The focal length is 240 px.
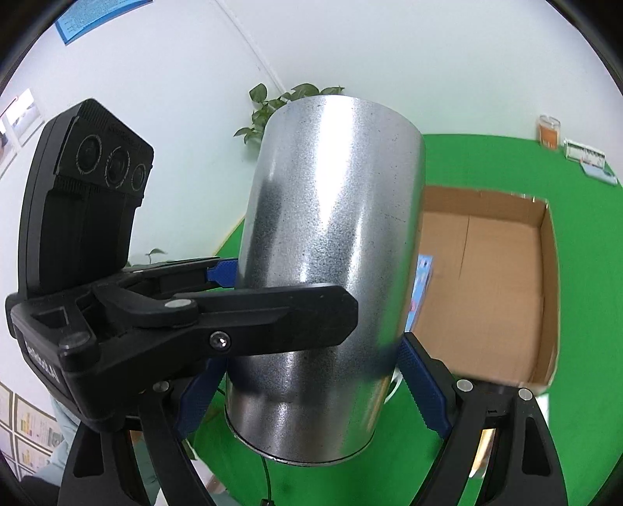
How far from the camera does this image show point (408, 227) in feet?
0.303

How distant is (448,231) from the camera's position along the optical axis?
1.440 ft

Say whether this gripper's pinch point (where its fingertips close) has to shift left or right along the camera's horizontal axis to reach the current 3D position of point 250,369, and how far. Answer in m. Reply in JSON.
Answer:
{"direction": "left", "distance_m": 0.025}

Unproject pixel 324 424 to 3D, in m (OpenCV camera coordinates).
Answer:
(0.007, 0.066, 0.086)

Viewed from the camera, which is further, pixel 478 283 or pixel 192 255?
pixel 192 255

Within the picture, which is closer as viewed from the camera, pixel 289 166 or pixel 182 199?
pixel 289 166

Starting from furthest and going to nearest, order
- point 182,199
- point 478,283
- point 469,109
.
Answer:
1. point 182,199
2. point 469,109
3. point 478,283

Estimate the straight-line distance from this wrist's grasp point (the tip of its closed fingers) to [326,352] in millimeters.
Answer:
46

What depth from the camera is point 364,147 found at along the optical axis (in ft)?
0.271

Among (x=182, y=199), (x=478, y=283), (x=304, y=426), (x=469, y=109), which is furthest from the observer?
(x=182, y=199)

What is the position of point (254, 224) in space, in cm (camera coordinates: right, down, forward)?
(-2.2, -1.8, 9.8)

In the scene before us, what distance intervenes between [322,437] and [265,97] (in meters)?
1.198

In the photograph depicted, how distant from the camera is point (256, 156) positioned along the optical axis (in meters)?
1.014

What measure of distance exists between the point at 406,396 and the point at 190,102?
112.0 centimetres

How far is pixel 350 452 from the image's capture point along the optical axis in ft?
0.302

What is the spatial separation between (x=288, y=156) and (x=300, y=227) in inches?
1.21

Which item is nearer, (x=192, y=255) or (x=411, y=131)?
(x=411, y=131)

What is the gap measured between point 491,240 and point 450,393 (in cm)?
45.7

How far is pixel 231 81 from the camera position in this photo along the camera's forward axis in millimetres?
782

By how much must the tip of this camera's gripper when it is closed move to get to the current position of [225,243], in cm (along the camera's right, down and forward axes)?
(-35.0, -14.0, 84.3)

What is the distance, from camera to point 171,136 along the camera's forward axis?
70.2 centimetres

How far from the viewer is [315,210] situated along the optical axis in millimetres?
85

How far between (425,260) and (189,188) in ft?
2.831

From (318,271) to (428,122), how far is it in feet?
3.015

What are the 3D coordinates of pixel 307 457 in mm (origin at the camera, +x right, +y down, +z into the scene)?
(0, 87, 85)

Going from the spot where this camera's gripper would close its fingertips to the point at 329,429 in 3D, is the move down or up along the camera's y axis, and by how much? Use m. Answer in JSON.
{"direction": "down", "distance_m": 0.033}

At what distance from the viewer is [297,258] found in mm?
86
